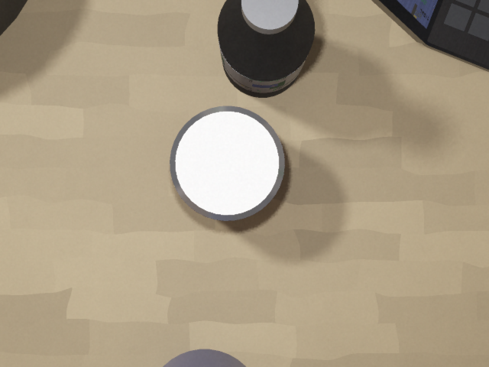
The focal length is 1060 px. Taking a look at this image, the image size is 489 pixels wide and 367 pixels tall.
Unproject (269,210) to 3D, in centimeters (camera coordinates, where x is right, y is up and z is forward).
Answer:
(1.8, -2.0, 78.5)

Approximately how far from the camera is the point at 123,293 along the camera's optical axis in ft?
2.572

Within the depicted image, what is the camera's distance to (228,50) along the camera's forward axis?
2.102ft

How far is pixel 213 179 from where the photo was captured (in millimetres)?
675

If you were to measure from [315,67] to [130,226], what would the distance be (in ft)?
0.594

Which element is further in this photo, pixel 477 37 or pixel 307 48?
pixel 477 37

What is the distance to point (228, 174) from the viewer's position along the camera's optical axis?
26.57 inches

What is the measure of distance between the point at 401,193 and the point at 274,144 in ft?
0.493

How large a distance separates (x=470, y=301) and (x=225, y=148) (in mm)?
237

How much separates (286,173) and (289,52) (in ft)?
0.571

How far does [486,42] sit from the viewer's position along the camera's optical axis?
2.539ft

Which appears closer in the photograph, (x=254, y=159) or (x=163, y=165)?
(x=254, y=159)

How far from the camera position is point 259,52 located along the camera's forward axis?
2.025 feet

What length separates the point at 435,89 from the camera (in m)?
0.785

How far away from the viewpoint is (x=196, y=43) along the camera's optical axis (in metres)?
0.786

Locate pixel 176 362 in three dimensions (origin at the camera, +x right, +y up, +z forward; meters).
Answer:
(-0.048, -0.127, 0.746)

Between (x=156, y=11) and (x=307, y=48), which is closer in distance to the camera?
(x=307, y=48)

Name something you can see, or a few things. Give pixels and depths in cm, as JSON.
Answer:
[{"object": "can", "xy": [227, 163], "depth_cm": 67.5}]
